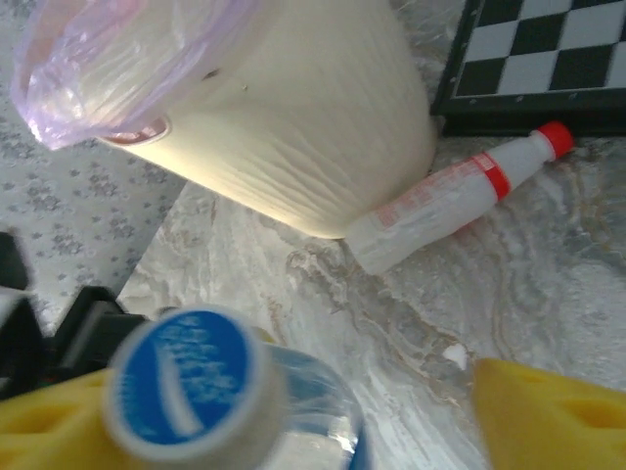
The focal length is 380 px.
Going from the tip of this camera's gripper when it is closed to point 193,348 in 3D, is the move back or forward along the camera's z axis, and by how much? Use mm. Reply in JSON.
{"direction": "back", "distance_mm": 23}

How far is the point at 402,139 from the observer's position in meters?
0.340

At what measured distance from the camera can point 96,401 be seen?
0.071 meters

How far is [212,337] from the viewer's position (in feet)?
0.234

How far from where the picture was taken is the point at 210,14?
6.89 inches

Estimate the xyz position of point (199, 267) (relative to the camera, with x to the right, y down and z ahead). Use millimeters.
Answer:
(-171, 48, 568)

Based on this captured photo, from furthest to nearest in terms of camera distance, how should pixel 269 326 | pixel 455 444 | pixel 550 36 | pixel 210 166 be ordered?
pixel 269 326 → pixel 550 36 → pixel 455 444 → pixel 210 166

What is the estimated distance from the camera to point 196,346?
0.232 ft

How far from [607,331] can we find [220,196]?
501 millimetres

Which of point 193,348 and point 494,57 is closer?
point 193,348

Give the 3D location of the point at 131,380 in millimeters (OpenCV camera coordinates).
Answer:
(-33, 26, 69)

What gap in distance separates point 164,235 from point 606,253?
1.969ft

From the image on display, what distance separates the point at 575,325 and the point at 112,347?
311 mm

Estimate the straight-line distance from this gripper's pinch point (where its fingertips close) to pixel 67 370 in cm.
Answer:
9.7

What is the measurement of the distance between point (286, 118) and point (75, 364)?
0.184 meters

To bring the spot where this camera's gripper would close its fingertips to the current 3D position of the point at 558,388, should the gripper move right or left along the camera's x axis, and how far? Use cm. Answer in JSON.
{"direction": "right", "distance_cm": 4.6}

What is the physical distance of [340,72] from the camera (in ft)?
0.842

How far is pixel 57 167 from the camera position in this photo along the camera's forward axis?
1.891ft

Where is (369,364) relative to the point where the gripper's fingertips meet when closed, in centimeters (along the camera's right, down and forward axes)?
(5.2, 9.0, 27.5)

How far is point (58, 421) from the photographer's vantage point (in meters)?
0.069

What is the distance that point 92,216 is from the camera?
640 millimetres

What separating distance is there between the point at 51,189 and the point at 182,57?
0.532 metres

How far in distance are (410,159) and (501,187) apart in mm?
85

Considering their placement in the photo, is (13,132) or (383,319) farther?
(13,132)

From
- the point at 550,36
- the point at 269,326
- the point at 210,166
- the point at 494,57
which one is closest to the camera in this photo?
the point at 210,166

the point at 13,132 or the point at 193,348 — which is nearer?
the point at 193,348

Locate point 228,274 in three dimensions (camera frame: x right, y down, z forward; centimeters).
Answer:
(-11.8, 5.4, 52.6)
